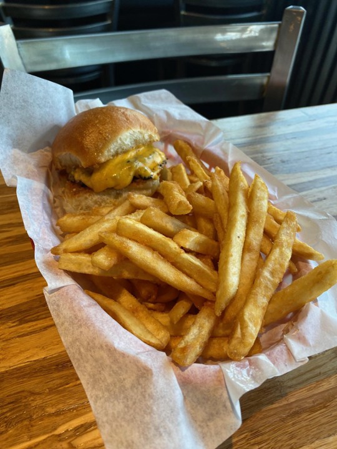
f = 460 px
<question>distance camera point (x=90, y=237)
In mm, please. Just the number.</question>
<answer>267</answer>
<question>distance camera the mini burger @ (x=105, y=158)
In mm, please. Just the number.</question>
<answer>322</answer>
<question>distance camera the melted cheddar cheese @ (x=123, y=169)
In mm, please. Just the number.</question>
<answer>325</answer>
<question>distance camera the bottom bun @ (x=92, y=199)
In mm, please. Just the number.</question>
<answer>330</answer>
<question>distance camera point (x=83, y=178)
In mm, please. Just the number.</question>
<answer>330</answer>
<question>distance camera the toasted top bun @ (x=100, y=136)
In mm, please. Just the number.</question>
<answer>324</answer>
